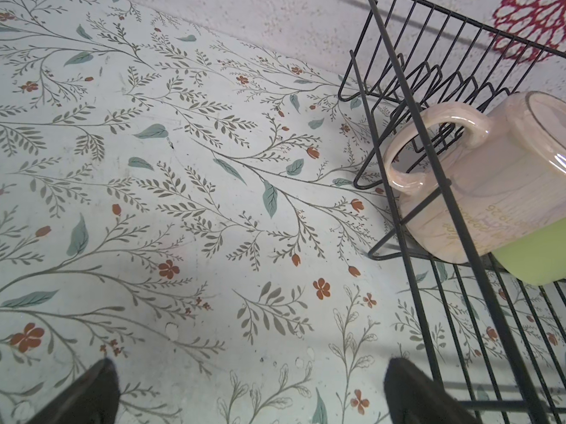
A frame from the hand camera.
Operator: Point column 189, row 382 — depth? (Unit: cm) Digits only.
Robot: 18.0
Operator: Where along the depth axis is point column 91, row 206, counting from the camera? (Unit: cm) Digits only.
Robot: 21.3
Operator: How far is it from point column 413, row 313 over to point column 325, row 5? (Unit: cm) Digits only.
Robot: 39.0
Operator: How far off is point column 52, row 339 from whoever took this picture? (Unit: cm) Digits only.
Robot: 16.4
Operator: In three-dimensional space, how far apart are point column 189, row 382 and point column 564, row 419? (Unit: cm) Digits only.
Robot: 32.0
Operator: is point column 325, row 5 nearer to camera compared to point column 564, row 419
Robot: Nope.
